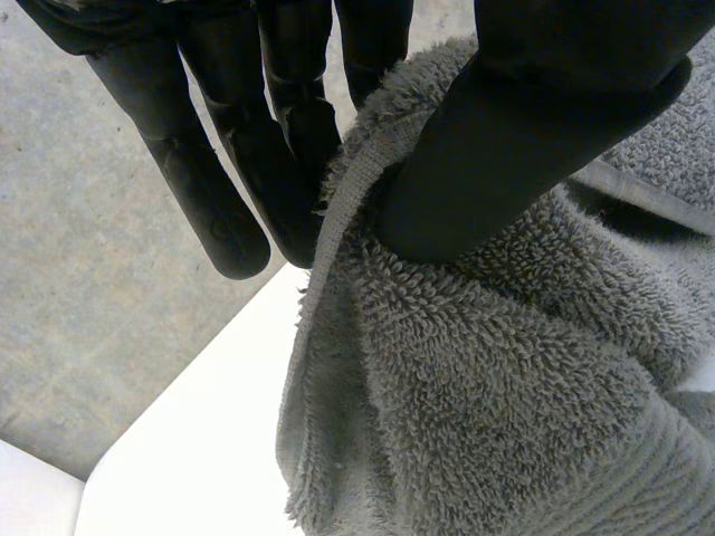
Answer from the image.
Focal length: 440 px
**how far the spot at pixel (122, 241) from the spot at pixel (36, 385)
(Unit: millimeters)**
about 243 mm

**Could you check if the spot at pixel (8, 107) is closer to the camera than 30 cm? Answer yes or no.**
no

